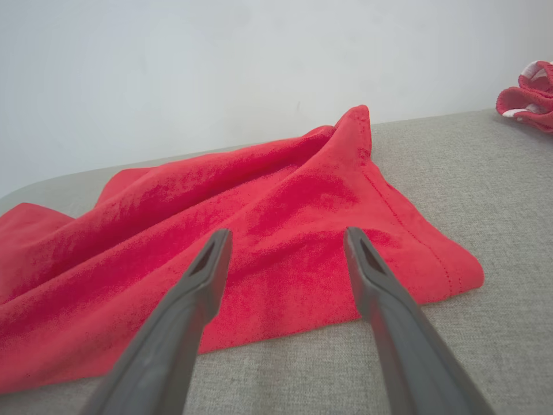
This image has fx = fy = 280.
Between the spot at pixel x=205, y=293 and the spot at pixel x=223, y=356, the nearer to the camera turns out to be the spot at pixel x=205, y=293.
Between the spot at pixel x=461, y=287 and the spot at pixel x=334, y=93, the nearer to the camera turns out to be the spot at pixel x=461, y=287.
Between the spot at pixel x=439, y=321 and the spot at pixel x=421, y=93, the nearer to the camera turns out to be the spot at pixel x=439, y=321.
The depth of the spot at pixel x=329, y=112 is 53 centimetres.
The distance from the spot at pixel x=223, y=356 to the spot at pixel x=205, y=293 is 8 centimetres.
